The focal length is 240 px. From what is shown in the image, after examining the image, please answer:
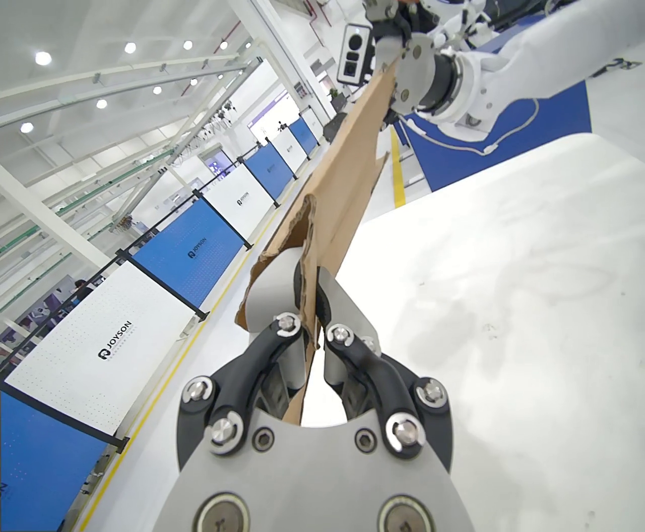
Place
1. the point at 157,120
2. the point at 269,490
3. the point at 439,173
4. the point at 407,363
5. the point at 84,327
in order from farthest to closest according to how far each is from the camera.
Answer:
the point at 157,120, the point at 84,327, the point at 439,173, the point at 407,363, the point at 269,490

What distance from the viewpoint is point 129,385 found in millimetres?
2069

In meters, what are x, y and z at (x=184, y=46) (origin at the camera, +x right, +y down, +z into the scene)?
(-2.861, -4.985, 4.944)

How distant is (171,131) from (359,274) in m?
7.65

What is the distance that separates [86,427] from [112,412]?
19.8 centimetres

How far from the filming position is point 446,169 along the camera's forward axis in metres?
1.01

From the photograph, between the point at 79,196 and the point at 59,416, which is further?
the point at 79,196

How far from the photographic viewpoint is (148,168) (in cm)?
561.4

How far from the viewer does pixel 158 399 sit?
210.6cm

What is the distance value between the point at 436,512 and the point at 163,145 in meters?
7.76

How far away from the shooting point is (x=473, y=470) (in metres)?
0.22

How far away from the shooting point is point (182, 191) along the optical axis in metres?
5.74

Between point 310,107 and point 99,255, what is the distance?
20.075ft

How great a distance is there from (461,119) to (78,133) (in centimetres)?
659.2

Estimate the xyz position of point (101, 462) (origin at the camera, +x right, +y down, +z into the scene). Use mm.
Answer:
(-1741, 1546, 1785)

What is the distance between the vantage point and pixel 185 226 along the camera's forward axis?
10.262 feet

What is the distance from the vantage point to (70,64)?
3303mm

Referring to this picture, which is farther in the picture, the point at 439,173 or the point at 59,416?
the point at 59,416

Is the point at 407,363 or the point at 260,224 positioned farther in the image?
the point at 260,224

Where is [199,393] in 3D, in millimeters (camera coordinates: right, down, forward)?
(-34, 36, 71)

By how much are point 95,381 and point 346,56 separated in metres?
2.71

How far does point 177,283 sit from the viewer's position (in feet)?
9.06

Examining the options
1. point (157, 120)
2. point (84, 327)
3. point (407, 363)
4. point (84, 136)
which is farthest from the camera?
point (157, 120)
